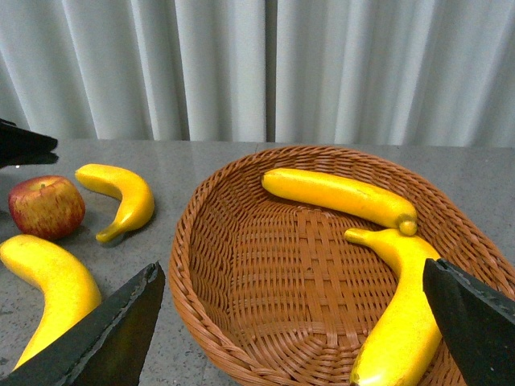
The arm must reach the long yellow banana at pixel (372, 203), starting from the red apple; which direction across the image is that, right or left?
Right
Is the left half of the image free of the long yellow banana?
Yes
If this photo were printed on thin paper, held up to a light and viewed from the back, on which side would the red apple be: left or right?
Right
